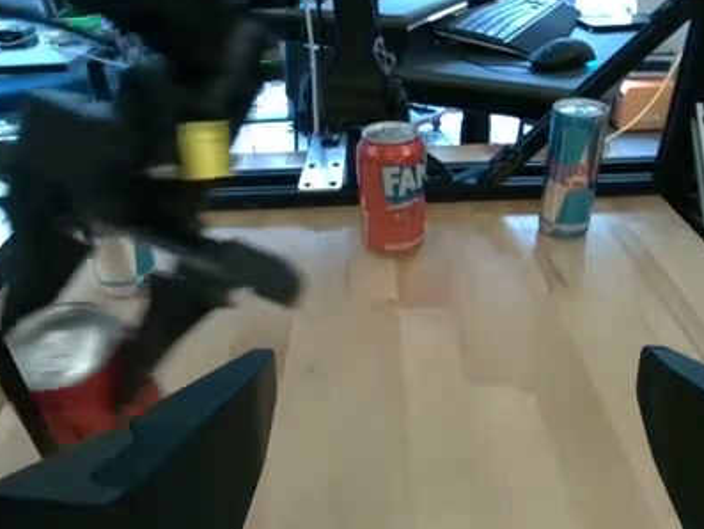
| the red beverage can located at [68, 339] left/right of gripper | left |
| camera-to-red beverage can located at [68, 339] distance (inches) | 10.7 |
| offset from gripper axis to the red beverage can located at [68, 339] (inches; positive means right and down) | -6.5, 2.6 |
